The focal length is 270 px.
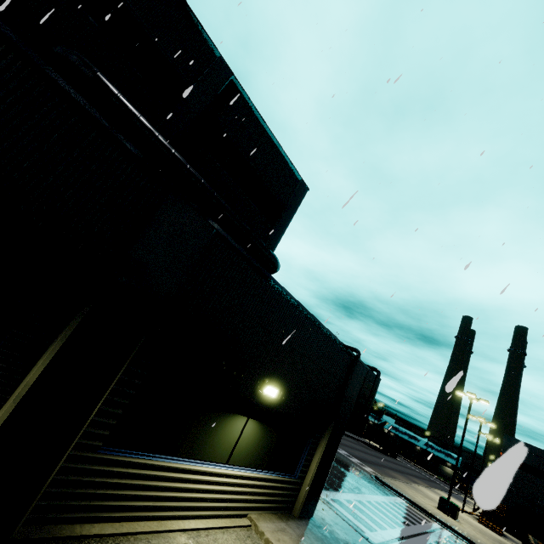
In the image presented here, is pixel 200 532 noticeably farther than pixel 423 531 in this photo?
No

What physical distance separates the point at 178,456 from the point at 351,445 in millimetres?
41723

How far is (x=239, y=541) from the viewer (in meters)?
5.79

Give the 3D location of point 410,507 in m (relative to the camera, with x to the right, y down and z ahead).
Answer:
(9.92, 16.77, 19.41)

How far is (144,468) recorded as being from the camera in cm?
477

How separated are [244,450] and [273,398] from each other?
136 centimetres

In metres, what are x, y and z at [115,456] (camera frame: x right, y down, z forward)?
(-2.54, 2.98, 4.40)

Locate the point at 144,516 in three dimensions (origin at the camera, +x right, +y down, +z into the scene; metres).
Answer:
(-2.28, 4.36, 4.85)

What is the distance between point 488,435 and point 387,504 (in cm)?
3298

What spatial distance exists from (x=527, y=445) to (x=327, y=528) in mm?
45156

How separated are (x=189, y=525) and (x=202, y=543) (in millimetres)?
392

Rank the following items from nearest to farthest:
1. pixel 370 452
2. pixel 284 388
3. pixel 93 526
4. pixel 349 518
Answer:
pixel 93 526 → pixel 284 388 → pixel 349 518 → pixel 370 452

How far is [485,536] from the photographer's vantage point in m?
22.3

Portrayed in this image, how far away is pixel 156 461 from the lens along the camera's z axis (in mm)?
4902

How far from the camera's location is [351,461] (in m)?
25.3

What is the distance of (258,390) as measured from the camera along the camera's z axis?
650cm

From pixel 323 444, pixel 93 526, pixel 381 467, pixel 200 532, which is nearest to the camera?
pixel 93 526

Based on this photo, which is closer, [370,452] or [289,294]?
[289,294]

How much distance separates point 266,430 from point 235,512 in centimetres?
182

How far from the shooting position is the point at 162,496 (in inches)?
199

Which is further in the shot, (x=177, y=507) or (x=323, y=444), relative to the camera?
(x=323, y=444)

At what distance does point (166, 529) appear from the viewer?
16.2 ft

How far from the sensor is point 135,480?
15.3 feet
